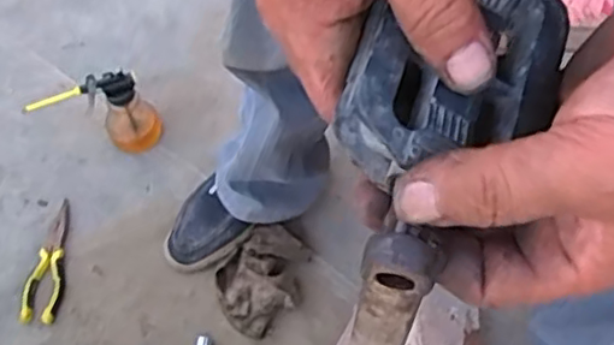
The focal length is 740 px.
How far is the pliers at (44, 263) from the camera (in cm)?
105.6
